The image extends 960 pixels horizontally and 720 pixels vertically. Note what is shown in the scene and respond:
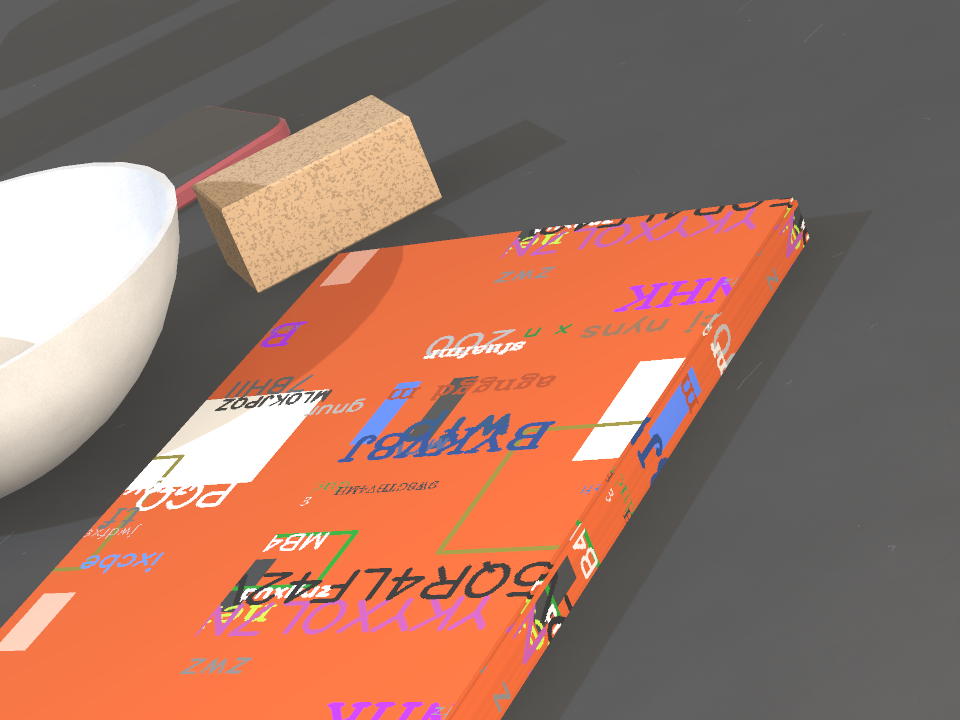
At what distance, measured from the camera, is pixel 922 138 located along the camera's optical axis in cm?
80.6

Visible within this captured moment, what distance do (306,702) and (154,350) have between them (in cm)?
28.9

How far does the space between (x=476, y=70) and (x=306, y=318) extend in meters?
0.226

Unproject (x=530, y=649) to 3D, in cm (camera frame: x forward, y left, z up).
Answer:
(62.0, -1.2, -7.1)

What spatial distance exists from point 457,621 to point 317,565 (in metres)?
0.064

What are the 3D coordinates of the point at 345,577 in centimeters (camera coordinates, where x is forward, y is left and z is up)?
(66.3, 3.5, -5.7)

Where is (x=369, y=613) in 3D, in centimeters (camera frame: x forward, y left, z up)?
(64.2, 2.8, -6.4)

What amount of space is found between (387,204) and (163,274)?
0.119 meters

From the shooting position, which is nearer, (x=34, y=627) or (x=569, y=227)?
(x=34, y=627)

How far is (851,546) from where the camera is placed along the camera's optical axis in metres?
0.616

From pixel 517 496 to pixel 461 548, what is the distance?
23 millimetres

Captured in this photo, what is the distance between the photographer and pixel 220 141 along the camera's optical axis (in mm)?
1025

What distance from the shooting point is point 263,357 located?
806 millimetres

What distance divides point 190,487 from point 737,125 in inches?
9.63

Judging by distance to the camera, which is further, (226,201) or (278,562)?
(226,201)

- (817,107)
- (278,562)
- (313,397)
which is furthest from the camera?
(817,107)

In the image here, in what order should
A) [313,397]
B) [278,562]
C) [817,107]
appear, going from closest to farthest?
[278,562], [313,397], [817,107]

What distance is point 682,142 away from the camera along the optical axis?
0.873m

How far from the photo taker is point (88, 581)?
0.714 meters

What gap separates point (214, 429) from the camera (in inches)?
30.38

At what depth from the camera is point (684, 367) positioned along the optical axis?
2.292 feet

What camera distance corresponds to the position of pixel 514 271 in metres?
0.793

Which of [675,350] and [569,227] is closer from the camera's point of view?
[675,350]
